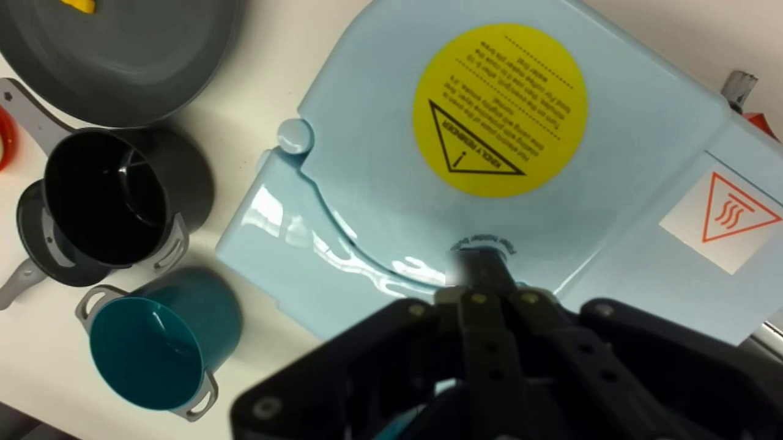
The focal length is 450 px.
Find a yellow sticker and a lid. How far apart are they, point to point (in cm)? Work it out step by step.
Yellow sticker: at (501, 109), depth ≈ 17.2 cm
Lid: at (380, 152), depth ≈ 18.4 cm
Difference in the image plane ≈ 4.9 cm
Depth difference = 18.4 - 17.2 = 1.2 cm
Total distance = sqrt(difference in the image plane^2 + depth difference^2) = sqrt(4.9^2 + 1.2^2) = 5.0 cm
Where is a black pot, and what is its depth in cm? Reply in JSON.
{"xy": [103, 195], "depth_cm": 41.7}
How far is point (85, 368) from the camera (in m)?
0.52
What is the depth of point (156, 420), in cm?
52.6
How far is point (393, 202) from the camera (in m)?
0.19
